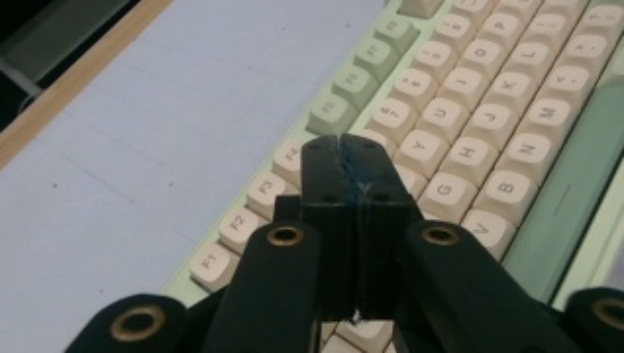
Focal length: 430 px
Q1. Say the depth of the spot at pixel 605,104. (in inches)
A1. 6 inches

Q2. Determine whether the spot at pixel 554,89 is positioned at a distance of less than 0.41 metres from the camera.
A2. Yes

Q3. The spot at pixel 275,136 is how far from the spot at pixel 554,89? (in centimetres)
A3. 15 centimetres

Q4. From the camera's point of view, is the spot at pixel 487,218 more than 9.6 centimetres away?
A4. Yes

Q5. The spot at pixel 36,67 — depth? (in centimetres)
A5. 143 centimetres

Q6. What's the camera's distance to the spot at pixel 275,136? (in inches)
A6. 10 inches

